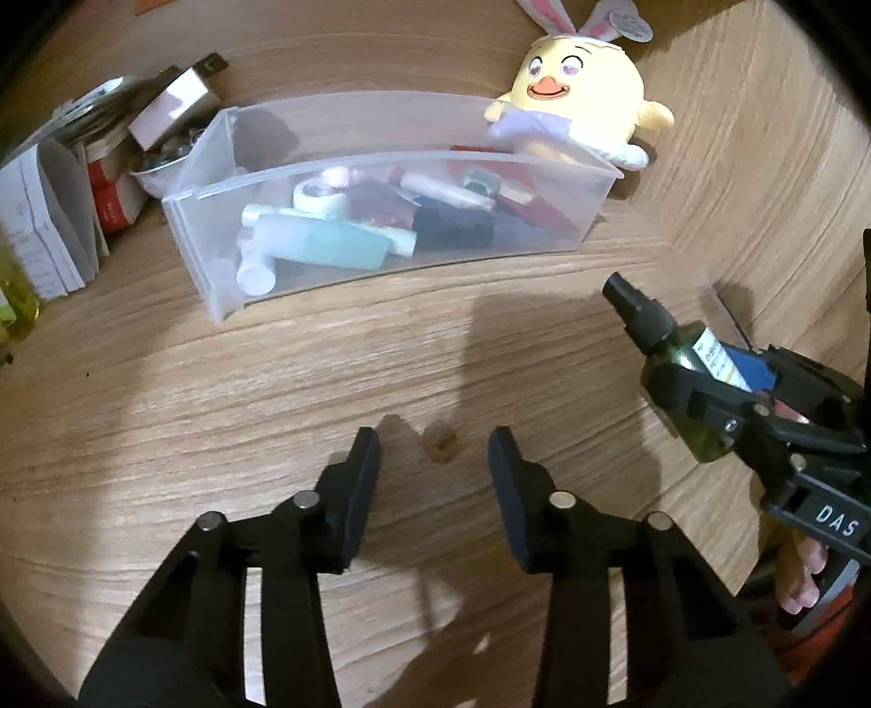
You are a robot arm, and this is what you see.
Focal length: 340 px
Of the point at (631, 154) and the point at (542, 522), the point at (631, 154) is higher.
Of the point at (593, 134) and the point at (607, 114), the point at (607, 114) is higher.
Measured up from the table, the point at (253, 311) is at 0.00 m.
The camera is 0.13 m above the table.
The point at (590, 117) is 0.09 m above the table.
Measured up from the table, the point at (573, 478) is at 0.00 m.
